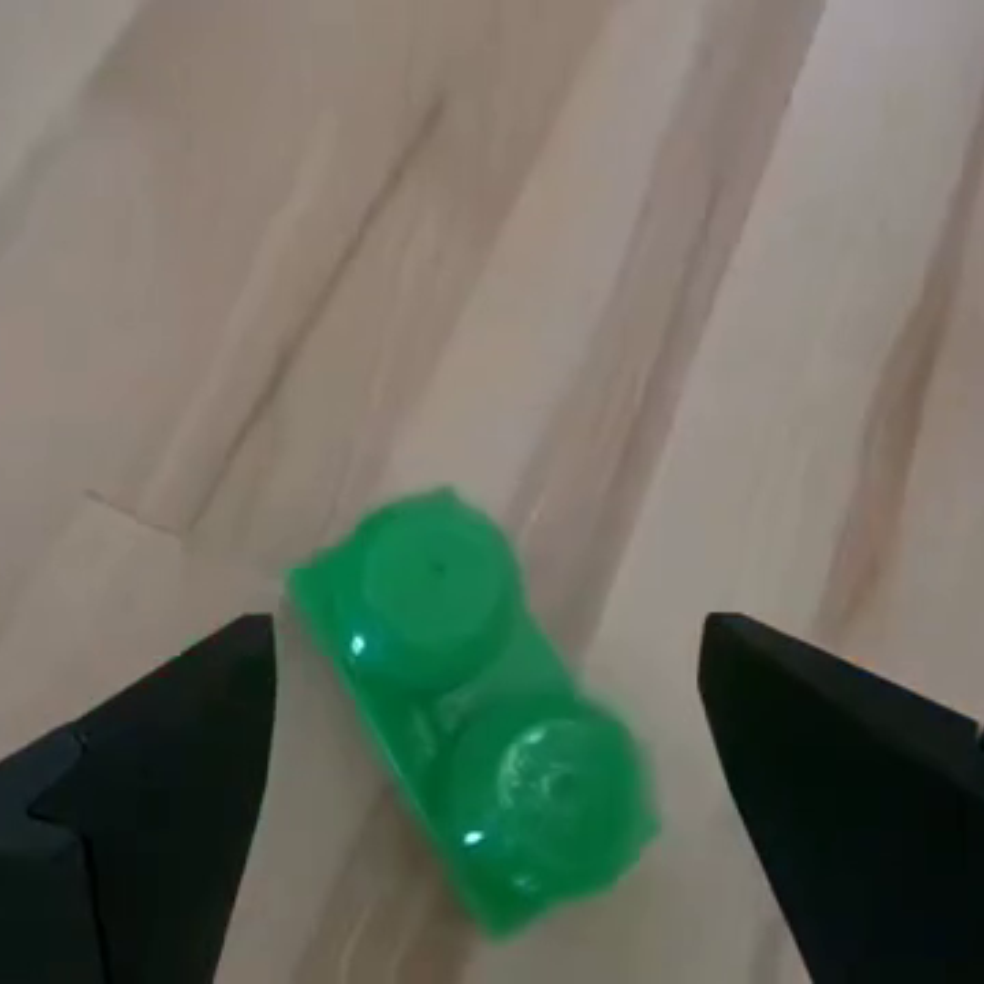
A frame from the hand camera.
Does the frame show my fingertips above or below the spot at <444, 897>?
Above.
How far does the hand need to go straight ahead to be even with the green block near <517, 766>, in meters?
Around 0.005 meters.
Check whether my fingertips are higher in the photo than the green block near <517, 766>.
Yes.
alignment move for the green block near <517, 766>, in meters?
0.005 meters right and 0.022 meters down.
